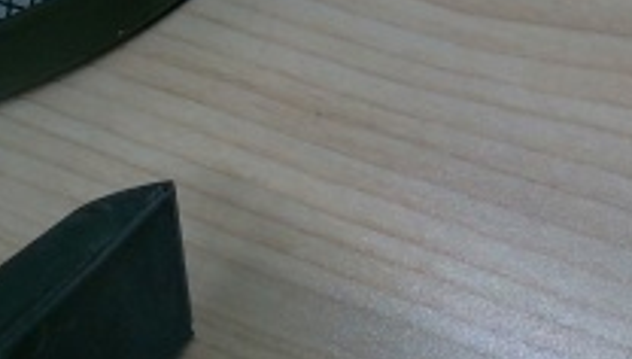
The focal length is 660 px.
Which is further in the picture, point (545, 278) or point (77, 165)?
point (77, 165)

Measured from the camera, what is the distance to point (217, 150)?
117 mm

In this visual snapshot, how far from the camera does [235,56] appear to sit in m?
0.125

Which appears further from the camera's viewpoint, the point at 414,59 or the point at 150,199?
the point at 414,59

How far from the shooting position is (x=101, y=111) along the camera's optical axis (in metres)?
0.124

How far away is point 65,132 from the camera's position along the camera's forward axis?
124mm

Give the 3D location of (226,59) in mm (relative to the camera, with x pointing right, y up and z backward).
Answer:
(-16, 22, -125)

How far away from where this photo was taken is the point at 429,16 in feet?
0.398

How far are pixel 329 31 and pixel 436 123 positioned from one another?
0.090 ft

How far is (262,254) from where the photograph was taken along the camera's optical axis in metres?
0.108

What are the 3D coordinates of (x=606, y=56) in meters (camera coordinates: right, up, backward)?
(0.052, 0.022, -0.112)

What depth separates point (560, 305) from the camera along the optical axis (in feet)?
0.315

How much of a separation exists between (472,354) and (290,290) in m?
0.030

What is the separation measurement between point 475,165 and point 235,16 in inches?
2.13

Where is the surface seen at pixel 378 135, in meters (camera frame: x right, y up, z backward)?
(0.011, 0.008, -0.113)

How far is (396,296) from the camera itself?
0.101 metres

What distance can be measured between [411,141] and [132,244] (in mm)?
54

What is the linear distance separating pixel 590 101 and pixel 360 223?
0.149ft

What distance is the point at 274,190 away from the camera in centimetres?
11.2

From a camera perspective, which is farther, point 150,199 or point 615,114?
point 615,114

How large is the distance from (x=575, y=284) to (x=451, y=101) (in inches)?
1.48
